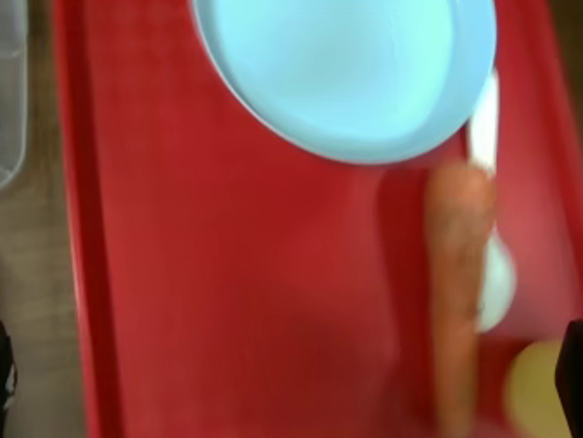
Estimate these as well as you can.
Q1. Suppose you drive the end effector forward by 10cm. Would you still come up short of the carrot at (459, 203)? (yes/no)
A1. Yes.

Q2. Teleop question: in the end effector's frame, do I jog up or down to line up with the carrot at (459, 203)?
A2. Down.

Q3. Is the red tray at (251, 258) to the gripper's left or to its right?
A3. Left.

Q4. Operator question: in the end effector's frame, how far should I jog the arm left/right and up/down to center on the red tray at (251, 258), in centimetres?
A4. Left by 1.9cm, then down by 10.6cm.

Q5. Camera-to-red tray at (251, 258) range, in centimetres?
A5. 29.0cm.

